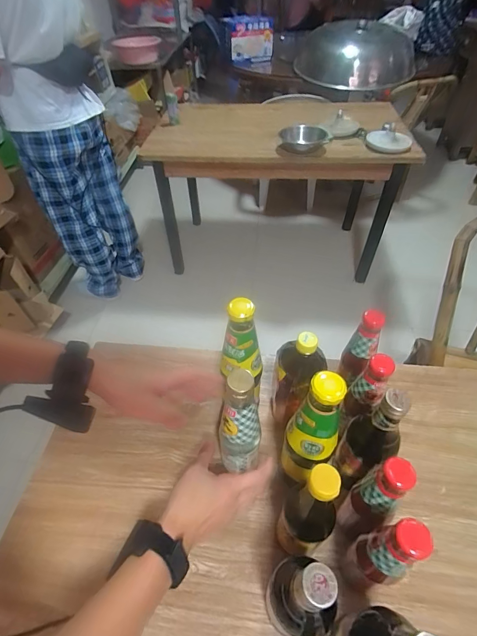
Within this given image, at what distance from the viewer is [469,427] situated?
621 mm

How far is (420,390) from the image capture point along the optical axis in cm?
66.9

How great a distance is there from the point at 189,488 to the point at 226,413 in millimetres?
98

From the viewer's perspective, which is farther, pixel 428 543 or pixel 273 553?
pixel 273 553

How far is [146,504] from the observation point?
1.791 feet

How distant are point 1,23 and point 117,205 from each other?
739 mm

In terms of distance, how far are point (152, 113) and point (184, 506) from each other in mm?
2663

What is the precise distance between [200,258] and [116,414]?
1.987m

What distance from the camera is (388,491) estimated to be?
0.387 meters

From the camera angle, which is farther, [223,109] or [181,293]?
[181,293]

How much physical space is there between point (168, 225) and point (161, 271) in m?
0.924

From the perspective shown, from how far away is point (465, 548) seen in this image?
503 millimetres

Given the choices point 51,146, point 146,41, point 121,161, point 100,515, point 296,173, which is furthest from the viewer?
point 121,161

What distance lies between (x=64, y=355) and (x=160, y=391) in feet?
0.364

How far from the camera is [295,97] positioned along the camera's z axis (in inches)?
69.84

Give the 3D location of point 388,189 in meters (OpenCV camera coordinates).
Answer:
(0.643, -0.559, 1.474)

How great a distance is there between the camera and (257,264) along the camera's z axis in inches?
96.91

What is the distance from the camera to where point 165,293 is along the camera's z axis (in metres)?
2.576

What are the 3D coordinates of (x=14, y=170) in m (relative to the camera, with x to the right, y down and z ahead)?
(-1.027, -0.679, 1.502)

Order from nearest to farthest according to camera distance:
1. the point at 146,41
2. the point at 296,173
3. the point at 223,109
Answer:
the point at 296,173
the point at 223,109
the point at 146,41

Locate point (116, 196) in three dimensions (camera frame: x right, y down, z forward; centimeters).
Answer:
(-56.9, -56.7, 154.3)

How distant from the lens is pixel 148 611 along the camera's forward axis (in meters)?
0.332

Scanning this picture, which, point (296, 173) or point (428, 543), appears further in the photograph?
point (296, 173)
